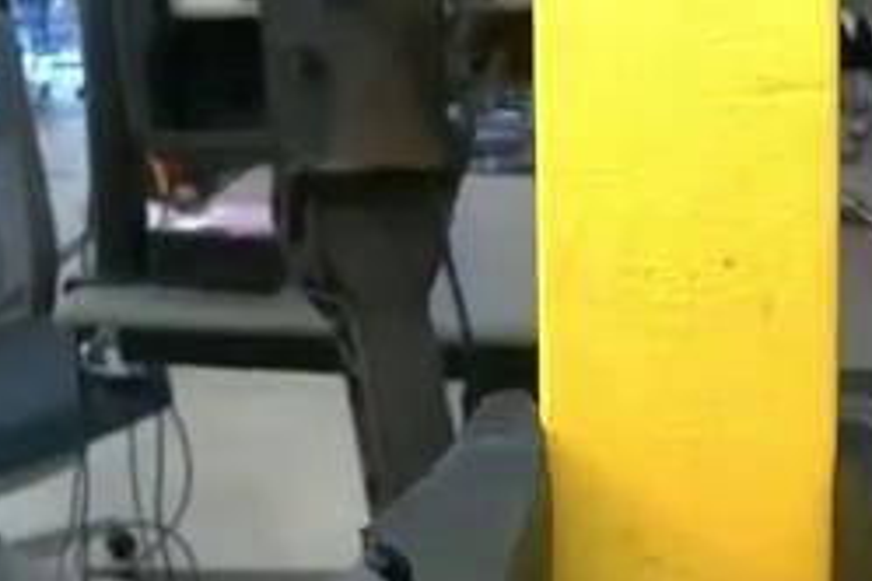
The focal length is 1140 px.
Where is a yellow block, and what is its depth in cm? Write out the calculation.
Location: (684, 1)
Edge pixels: (542, 356), (836, 353)
Apparent size = √((836 − 542)² + (356 − 353)²) = 294 px
Physical size ≈ 2.4 cm
Distance from the camera = focal length × physical size / apparent size = 1140 × 2.4 / 294 = 9.3 cm
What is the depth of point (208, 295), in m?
1.006
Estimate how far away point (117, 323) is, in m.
0.977
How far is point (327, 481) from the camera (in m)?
2.800
